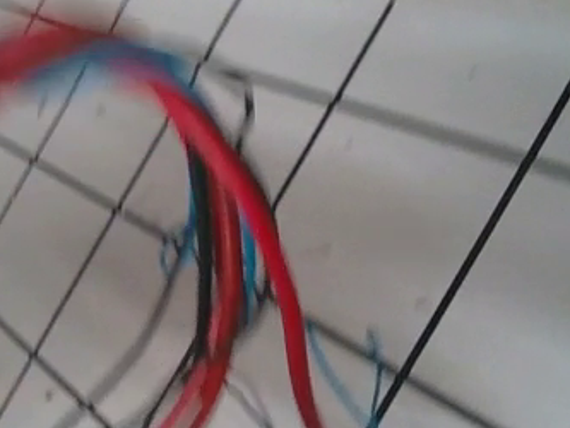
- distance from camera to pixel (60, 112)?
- 45.7 cm
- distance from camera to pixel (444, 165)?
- 30.3 cm
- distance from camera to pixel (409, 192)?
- 30.6 cm
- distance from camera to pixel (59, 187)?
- 42.7 cm
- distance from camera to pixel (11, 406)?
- 37.4 cm
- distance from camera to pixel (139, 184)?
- 39.2 cm
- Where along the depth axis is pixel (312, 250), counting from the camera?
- 31.8 cm
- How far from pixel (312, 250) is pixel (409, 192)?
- 5.1 cm
